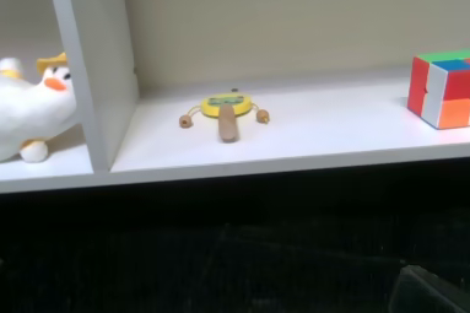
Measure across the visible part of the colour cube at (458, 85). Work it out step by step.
Physical size ~ 6.4 cm
Edges: (458, 52), (458, 127)
Size in pixels = 127 - 52 = 75 px
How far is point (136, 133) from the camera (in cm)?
36.9
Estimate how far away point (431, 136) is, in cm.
31.5
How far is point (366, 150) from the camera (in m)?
0.308
